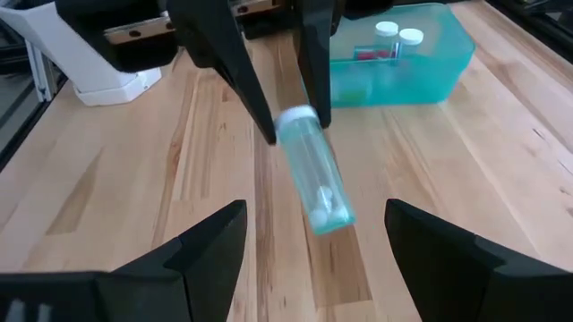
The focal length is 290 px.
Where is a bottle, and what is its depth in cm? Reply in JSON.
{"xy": [303, 143], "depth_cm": 14.6}
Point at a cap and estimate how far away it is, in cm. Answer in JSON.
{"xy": [410, 35], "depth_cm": 32.2}
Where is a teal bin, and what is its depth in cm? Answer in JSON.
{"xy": [410, 79], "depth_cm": 31.3}
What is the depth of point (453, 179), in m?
0.268
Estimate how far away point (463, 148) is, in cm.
28.9
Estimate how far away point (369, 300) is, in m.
0.210
